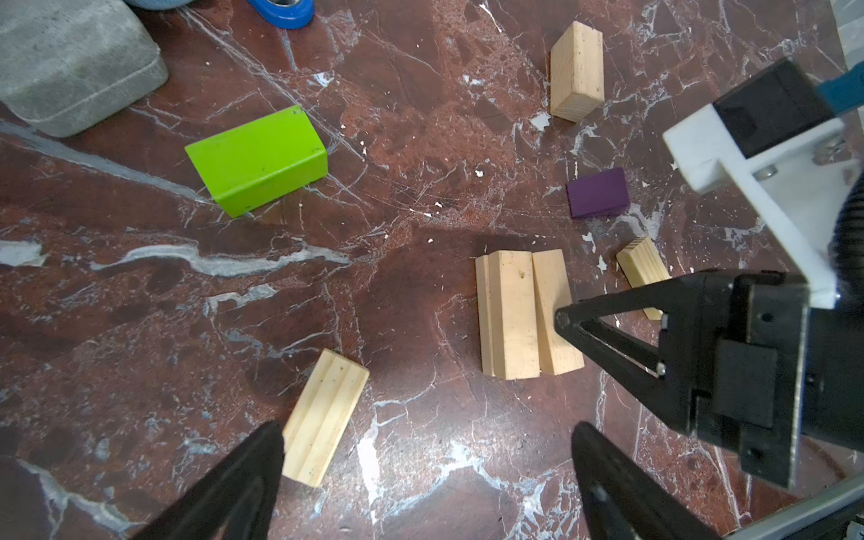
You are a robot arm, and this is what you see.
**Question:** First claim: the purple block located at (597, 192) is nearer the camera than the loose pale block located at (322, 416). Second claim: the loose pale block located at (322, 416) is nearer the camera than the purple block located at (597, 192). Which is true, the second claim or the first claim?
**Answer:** the second claim

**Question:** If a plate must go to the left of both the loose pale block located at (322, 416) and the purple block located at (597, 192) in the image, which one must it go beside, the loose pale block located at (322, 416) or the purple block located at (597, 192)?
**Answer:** the loose pale block

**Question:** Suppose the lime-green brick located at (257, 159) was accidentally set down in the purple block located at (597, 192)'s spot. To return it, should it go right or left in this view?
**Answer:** left

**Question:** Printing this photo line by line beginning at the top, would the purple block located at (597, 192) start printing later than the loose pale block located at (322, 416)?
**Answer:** no

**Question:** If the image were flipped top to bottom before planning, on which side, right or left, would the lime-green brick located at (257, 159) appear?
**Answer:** left

